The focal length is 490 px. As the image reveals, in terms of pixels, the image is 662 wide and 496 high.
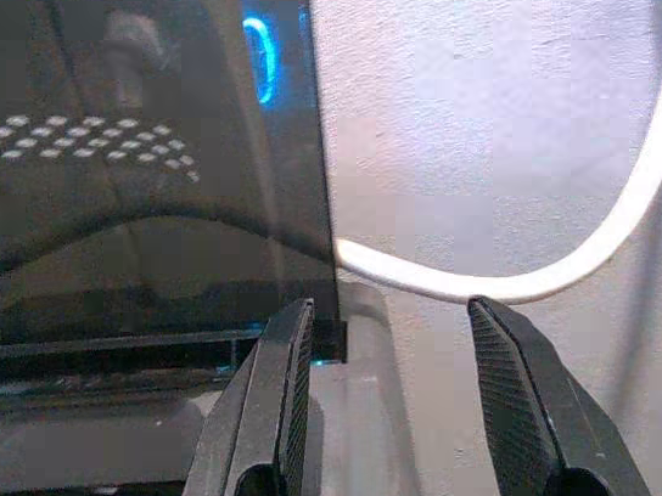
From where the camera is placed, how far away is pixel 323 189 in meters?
0.258

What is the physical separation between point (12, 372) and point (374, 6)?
1.173 ft

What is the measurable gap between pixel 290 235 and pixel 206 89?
0.280 feet

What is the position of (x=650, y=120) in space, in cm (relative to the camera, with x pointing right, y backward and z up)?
(26.1, -39.8, 10.4)

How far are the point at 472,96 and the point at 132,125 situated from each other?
0.265 meters

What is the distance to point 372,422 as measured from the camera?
0.220 meters

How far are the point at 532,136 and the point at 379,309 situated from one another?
0.204 meters

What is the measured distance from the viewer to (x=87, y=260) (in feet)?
0.975

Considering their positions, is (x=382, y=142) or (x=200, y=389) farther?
(x=382, y=142)

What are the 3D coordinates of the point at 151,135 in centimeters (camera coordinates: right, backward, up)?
(-9.4, -26.1, 5.9)

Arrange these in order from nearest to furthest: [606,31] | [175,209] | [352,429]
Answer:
[352,429] → [175,209] → [606,31]

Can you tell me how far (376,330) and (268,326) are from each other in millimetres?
211

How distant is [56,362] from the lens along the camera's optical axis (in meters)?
0.306

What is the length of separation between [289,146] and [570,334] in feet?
1.179

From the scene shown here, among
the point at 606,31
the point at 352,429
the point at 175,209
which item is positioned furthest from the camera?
the point at 606,31

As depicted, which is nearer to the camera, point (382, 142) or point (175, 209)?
point (175, 209)

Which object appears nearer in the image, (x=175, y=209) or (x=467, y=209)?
(x=175, y=209)

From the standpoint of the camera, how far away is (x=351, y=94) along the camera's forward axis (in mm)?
400

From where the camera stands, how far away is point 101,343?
306 millimetres

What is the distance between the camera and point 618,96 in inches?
15.50

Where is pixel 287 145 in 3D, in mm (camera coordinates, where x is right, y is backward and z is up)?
(-22, -252, 52)

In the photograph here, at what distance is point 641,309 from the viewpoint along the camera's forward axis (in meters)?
0.458

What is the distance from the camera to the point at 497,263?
44.6cm
